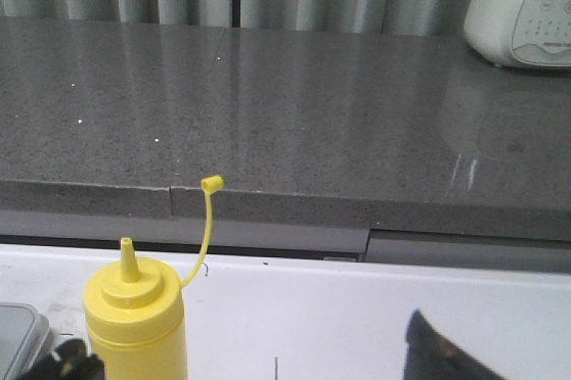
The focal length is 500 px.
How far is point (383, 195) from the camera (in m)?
0.541
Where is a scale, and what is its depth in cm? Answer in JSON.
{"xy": [3, 337], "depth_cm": 44.0}
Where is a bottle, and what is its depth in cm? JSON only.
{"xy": [133, 296], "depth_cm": 29.7}
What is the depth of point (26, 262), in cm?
58.1
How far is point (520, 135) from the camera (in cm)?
66.8
